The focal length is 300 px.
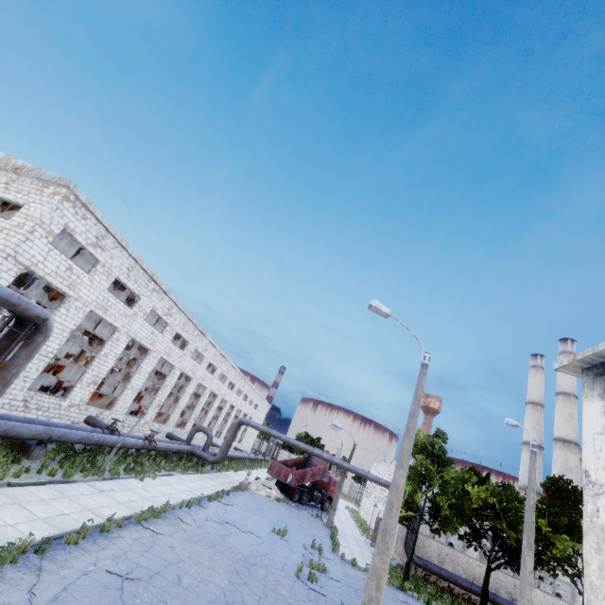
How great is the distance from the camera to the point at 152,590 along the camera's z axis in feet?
26.3

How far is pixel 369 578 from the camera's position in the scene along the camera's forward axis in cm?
773

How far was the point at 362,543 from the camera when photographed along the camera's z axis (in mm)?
26984

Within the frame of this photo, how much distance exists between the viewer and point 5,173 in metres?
16.0

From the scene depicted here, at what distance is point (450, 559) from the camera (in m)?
24.6

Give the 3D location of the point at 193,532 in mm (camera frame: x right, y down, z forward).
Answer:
(-4639, 9779, 12852)

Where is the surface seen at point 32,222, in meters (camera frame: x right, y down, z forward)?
(-12.58, -3.72, 14.10)

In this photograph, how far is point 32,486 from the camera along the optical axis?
1062cm

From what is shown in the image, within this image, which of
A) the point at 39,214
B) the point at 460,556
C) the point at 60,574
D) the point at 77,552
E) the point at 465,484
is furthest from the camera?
the point at 460,556

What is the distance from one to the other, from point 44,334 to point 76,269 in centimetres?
642

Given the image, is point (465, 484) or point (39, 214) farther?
point (465, 484)

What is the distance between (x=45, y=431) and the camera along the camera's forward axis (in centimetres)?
1297

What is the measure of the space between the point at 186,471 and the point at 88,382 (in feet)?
33.0

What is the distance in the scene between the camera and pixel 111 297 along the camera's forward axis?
19375 millimetres

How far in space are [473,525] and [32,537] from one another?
79.1 ft

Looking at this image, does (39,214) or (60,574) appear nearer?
(60,574)

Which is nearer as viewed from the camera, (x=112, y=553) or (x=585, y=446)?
(x=585, y=446)

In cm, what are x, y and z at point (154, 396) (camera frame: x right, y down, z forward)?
(-1339, 851, 2738)

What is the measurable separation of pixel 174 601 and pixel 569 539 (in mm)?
22611

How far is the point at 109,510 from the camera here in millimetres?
11297

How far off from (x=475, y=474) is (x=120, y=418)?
27119 millimetres

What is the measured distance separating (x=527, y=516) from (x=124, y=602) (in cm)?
1477

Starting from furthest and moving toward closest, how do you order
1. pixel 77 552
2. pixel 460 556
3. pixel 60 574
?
1. pixel 460 556
2. pixel 77 552
3. pixel 60 574
